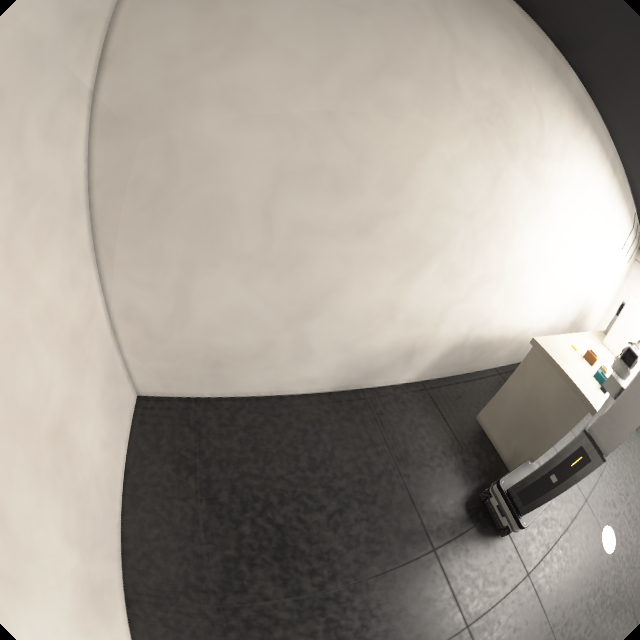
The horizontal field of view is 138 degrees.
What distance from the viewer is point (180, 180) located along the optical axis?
846 millimetres

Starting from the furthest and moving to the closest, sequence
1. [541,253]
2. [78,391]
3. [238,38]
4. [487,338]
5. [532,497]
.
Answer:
1. [487,338]
2. [541,253]
3. [532,497]
4. [78,391]
5. [238,38]

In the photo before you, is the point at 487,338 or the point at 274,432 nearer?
the point at 274,432

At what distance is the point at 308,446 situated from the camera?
4.936 feet

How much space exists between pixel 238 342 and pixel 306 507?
0.986 meters

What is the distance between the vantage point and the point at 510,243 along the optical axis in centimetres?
149.0

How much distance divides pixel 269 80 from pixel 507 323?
2587 millimetres

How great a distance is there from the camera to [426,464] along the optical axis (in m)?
1.512

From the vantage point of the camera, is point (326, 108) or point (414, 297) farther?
point (414, 297)

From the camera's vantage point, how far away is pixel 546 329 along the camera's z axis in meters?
2.542

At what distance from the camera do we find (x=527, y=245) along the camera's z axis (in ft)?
5.080

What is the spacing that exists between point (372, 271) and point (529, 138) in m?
1.397

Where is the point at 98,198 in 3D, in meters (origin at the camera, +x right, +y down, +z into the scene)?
(-0.923, -0.506, 0.753)

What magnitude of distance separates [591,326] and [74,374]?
724.6 centimetres

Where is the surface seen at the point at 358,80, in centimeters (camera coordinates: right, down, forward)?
(15.5, -96.2, 75.4)

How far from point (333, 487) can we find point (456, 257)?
60.59 inches

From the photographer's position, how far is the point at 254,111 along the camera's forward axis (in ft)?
2.500

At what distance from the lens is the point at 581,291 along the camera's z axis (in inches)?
92.89

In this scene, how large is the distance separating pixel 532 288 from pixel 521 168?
1.224 meters

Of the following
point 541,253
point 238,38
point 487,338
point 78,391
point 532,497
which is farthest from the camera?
point 487,338

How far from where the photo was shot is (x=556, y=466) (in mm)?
846

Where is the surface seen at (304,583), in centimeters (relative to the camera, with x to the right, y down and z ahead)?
(-7.4, 125.7, 82.2)
